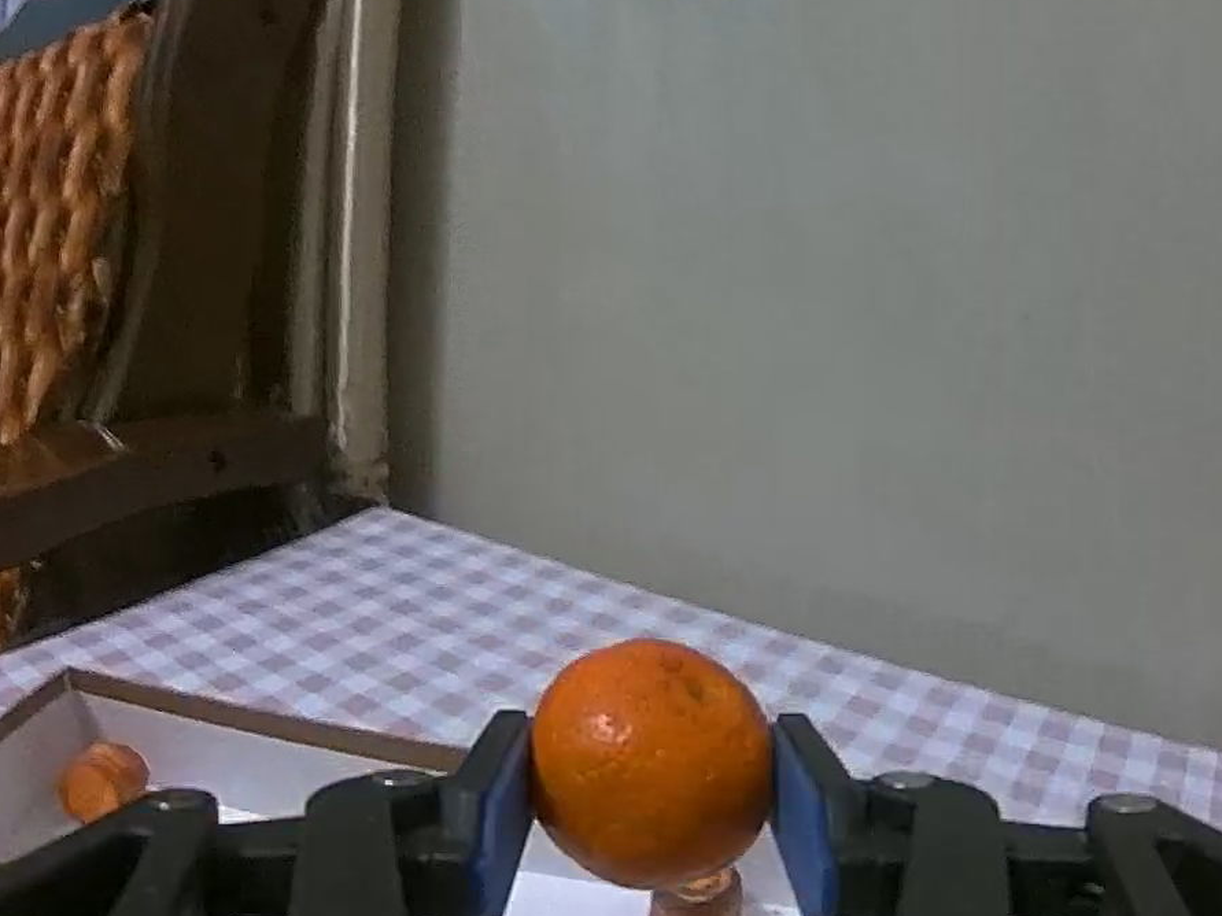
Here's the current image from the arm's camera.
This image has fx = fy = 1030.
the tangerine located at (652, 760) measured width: 3.0cm
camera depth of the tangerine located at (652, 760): 12.1cm
